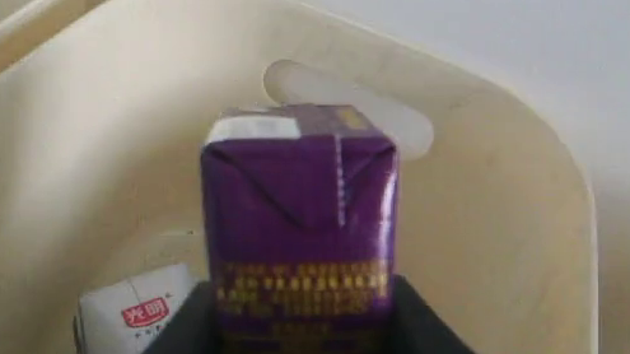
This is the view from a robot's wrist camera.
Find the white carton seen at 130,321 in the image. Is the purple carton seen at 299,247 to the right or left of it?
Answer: Right.
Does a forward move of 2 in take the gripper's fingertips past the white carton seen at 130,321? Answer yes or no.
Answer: No.
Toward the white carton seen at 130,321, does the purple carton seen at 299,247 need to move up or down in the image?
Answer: Down.
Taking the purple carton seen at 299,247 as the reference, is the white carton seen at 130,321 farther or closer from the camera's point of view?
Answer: Farther.
